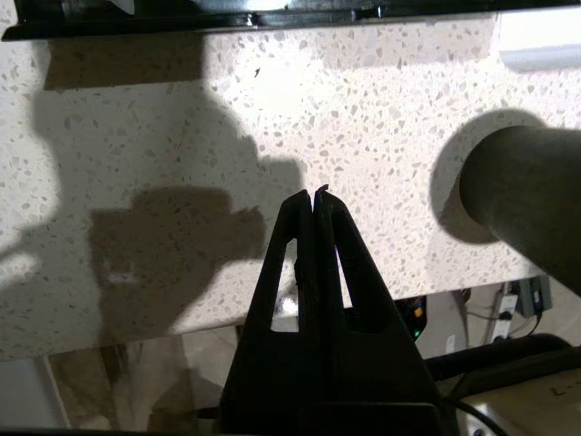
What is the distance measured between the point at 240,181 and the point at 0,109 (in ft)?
0.39

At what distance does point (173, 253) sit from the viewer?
225 mm

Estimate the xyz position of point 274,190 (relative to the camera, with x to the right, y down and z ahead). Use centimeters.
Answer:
(-0.9, -1.5, 22.4)

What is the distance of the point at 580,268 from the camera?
0.16 metres

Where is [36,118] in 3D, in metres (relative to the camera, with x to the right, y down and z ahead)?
(-0.121, -0.048, 0.192)

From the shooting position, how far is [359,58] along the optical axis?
0.687 ft

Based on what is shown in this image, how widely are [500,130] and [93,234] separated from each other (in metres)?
0.23

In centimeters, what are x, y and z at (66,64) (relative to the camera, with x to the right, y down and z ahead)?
(-10.3, -7.0, 18.6)

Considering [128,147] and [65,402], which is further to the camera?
[65,402]

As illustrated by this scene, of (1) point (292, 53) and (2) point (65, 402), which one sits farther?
(2) point (65, 402)

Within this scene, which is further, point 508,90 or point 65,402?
point 65,402

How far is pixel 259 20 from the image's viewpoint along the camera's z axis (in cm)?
16.1

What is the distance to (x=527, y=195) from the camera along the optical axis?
186 millimetres

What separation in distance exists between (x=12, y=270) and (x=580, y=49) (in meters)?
0.33

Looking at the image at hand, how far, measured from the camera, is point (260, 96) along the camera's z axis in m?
0.21

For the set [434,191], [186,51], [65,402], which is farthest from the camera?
[65,402]

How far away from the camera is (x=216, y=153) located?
21.2 centimetres

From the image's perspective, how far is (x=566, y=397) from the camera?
33.9cm

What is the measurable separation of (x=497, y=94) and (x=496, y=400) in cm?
26.4

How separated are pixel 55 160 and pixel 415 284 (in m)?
0.21

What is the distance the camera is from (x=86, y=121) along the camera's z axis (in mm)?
196

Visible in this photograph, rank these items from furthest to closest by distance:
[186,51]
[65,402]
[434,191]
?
[65,402] > [434,191] > [186,51]

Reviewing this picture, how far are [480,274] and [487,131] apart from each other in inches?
3.60
